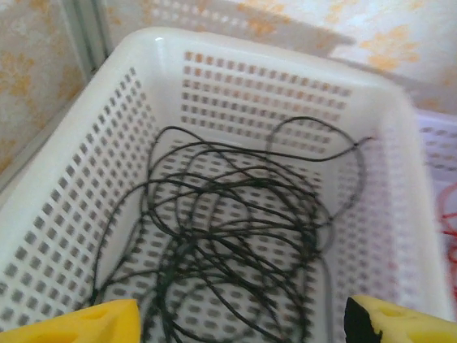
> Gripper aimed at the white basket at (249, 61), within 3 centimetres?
no
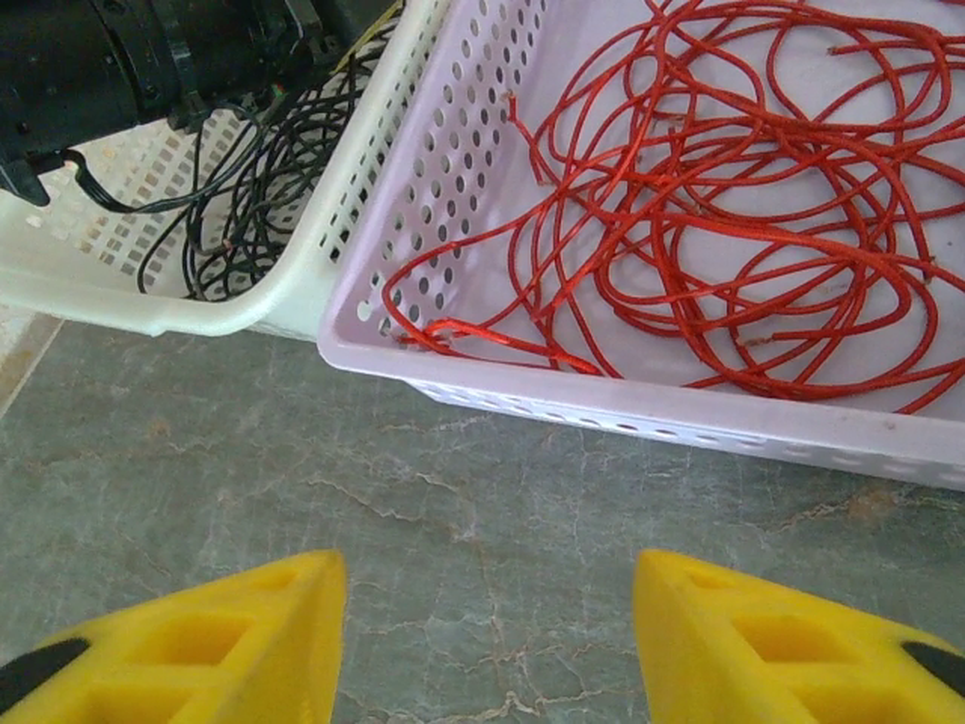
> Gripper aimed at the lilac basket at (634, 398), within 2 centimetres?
no
